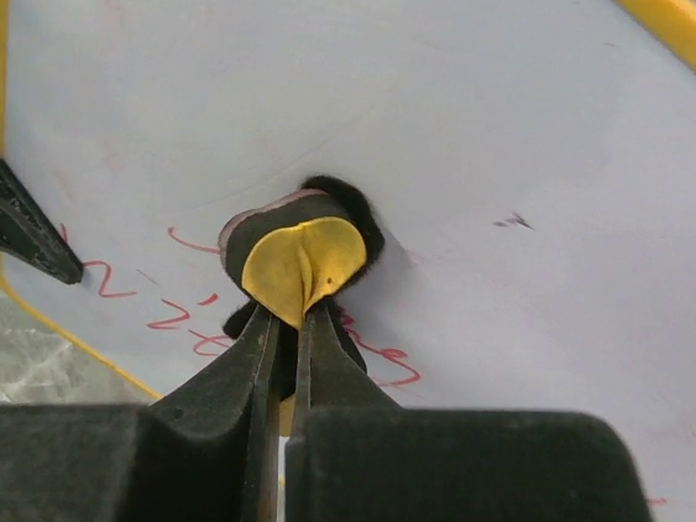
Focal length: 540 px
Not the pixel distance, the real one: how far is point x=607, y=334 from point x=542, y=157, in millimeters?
52
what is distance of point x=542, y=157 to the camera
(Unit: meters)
0.113
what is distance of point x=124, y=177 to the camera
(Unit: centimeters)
16.0
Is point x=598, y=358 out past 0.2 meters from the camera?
no
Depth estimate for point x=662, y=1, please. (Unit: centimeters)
8.8
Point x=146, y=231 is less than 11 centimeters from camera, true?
no
